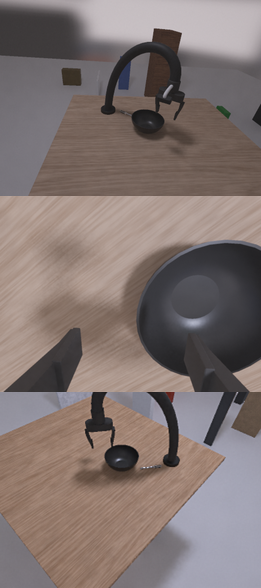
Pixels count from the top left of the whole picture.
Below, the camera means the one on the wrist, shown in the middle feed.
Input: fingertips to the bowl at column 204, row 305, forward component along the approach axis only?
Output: 12.9 cm
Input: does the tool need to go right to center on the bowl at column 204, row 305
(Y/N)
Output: Y
